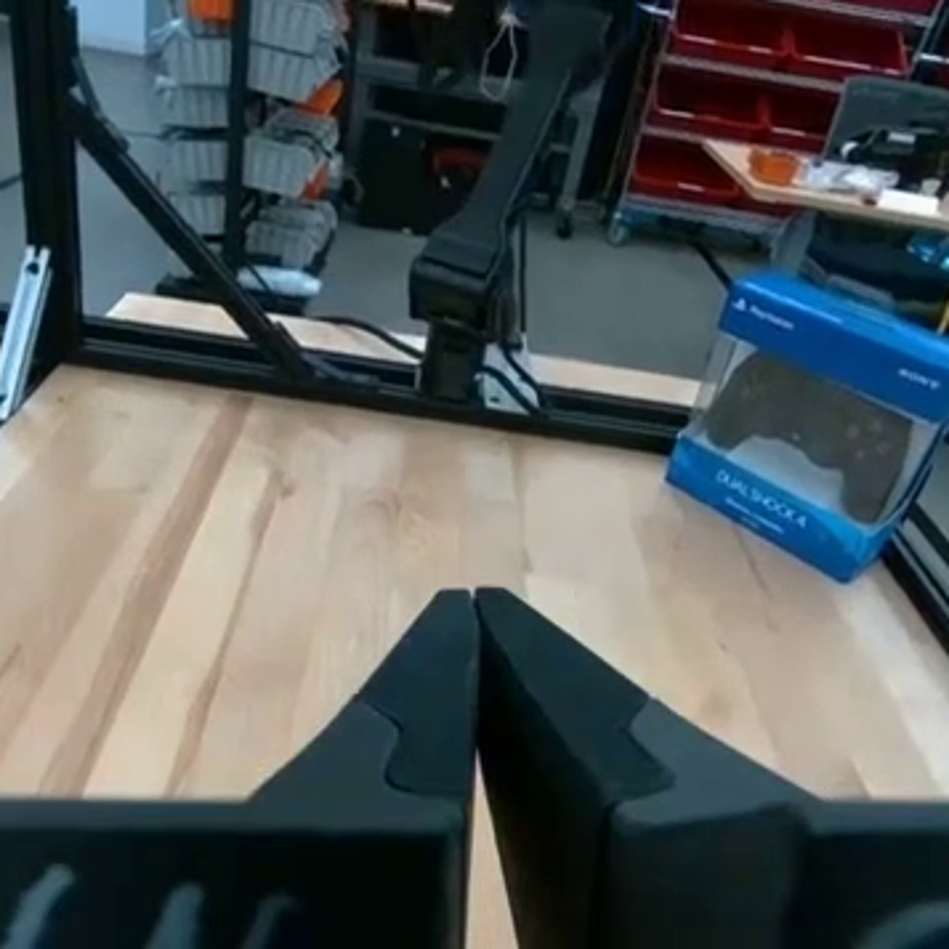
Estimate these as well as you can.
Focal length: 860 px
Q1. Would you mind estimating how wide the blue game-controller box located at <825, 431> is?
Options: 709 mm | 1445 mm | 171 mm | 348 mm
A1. 171 mm

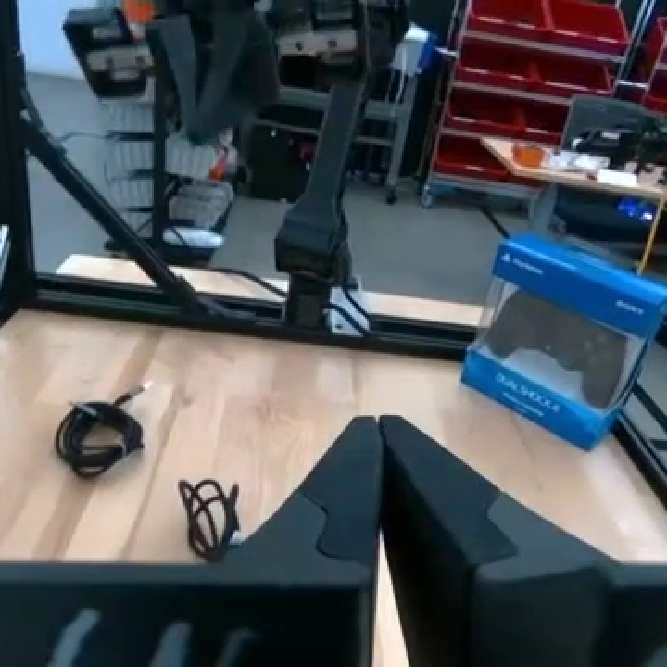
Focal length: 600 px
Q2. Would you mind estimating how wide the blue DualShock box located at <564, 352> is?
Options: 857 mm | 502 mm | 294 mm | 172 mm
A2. 172 mm

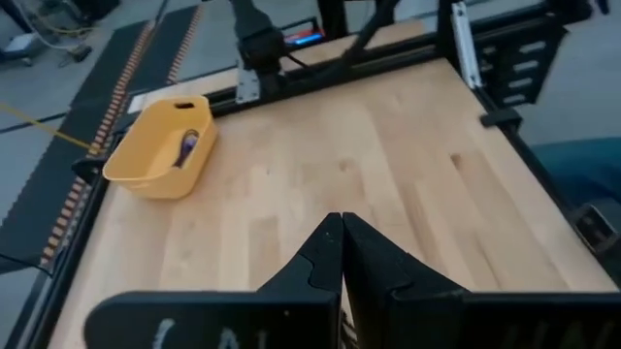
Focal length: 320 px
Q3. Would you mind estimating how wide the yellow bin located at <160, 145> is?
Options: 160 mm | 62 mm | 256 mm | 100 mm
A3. 160 mm

